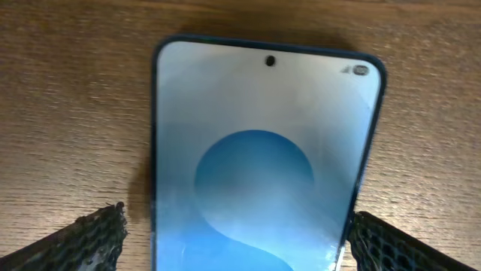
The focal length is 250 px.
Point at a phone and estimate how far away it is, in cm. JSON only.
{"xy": [266, 106], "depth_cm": 8.2}
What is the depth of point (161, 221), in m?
0.10
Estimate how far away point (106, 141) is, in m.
0.10
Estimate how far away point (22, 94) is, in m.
0.09
